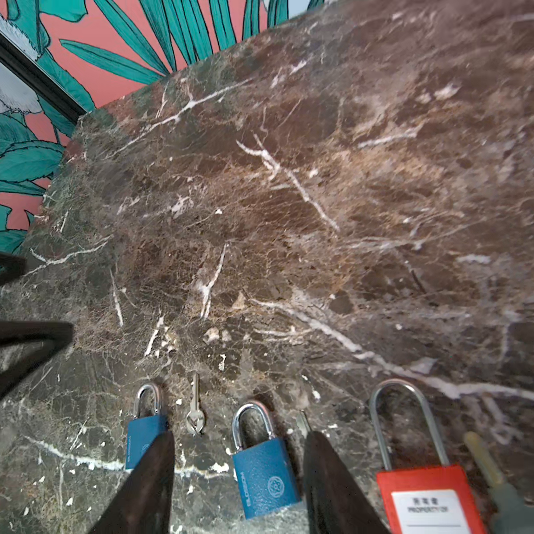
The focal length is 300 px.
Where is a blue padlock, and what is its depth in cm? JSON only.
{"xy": [261, 464], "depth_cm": 19.0}
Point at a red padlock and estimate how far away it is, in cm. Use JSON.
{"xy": [427, 499], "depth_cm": 13.9}
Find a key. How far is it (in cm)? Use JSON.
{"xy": [196, 418], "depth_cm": 23.7}
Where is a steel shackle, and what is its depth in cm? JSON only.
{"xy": [386, 384], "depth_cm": 17.2}
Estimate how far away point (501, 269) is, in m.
0.172
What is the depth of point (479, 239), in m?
0.183
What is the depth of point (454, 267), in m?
0.185
